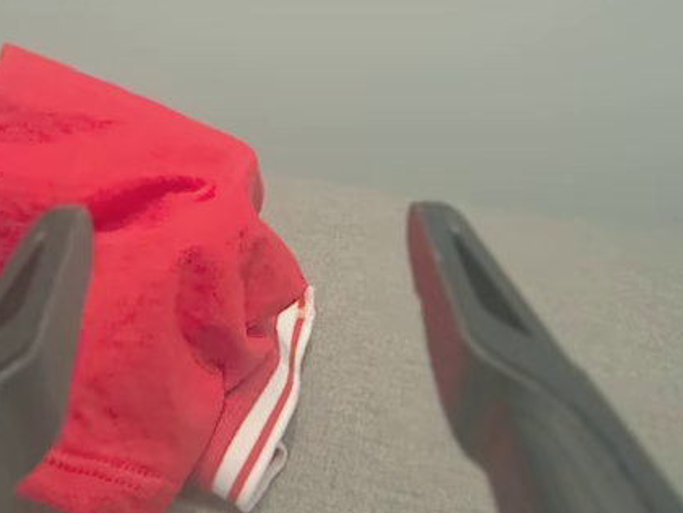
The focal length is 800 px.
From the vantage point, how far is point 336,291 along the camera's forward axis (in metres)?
0.38

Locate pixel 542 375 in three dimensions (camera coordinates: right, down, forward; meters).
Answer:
(0.018, 0.011, 0.080)

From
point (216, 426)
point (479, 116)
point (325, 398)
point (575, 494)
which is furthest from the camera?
point (479, 116)

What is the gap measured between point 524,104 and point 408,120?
109 mm

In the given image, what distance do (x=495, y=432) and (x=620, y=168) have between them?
74.6 cm

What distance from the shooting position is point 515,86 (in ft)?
2.47

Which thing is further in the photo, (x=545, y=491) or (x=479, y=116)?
(x=479, y=116)

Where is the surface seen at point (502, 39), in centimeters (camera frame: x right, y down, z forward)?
(14.7, -19.7, 73.2)

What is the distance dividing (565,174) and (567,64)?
0.11 meters

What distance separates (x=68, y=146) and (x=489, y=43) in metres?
0.53

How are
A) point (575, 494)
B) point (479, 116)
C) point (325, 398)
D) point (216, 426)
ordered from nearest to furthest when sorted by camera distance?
point (575, 494) → point (216, 426) → point (325, 398) → point (479, 116)

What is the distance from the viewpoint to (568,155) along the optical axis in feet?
2.56

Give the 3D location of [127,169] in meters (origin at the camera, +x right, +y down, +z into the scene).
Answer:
(-0.078, -0.031, 0.286)

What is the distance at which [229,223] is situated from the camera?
0.913 ft

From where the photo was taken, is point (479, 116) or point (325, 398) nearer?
point (325, 398)

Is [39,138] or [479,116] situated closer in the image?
[39,138]

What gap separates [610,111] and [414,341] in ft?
1.61

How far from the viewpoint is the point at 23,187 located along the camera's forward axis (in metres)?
0.27

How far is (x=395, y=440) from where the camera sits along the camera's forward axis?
299 mm

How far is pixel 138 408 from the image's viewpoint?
0.25m

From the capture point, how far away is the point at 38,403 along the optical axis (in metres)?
0.08

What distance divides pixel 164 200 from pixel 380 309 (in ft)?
0.40

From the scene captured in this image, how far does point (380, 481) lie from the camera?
0.931 feet
